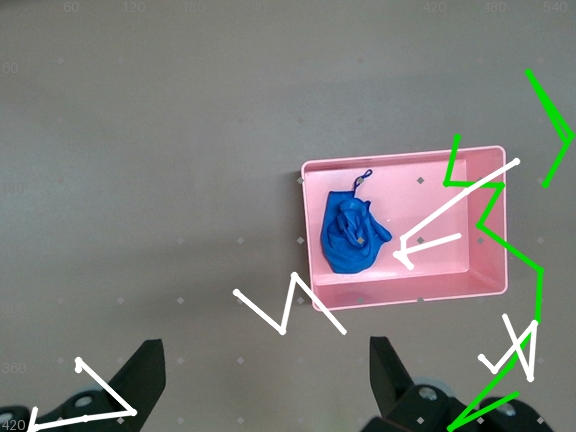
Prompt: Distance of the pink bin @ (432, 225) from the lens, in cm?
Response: 65.0

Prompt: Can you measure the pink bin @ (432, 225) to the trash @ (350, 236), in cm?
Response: 17.1

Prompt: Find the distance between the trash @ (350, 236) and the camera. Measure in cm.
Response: 59.9

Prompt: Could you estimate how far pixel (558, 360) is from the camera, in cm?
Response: 68.8

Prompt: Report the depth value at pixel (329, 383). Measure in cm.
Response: 68.5

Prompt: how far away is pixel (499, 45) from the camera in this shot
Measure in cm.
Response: 61.4

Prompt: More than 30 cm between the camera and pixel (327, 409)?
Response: Yes.

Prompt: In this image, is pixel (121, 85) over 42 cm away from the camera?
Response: Yes.

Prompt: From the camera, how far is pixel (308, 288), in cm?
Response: 66.1

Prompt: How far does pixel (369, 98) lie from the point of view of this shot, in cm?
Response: 62.1

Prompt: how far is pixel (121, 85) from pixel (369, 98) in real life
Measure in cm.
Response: 44.2

